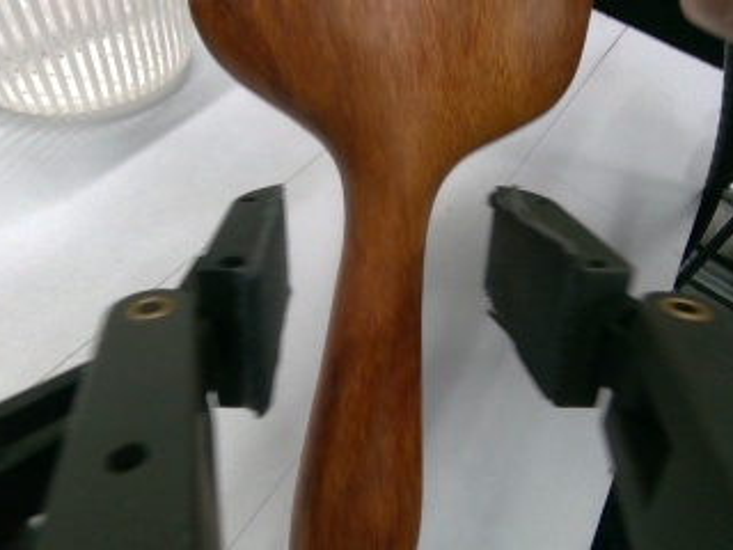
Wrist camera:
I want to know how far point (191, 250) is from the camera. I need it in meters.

About 0.225 m

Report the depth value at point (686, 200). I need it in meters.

About 0.326 m

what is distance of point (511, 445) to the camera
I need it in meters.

About 0.206 m

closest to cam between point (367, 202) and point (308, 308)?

Point (367, 202)

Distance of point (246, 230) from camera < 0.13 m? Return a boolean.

True

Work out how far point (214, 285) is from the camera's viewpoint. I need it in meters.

About 0.081 m

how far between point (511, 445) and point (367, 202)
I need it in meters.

About 0.149 m

